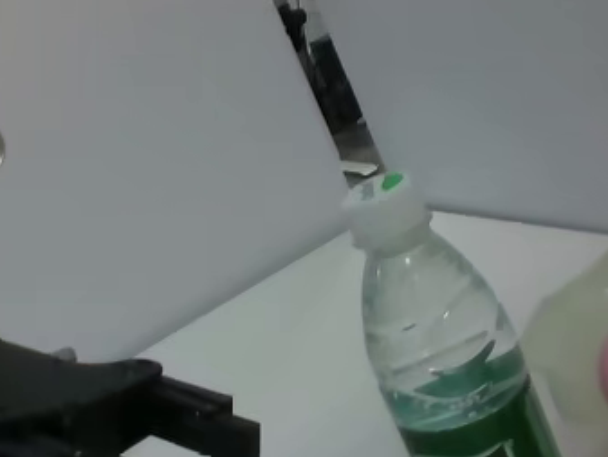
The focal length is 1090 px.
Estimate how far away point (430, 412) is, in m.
0.443
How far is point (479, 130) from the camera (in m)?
0.826
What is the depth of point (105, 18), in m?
0.884
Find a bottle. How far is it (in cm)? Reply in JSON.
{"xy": [459, 400], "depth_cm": 43.7}
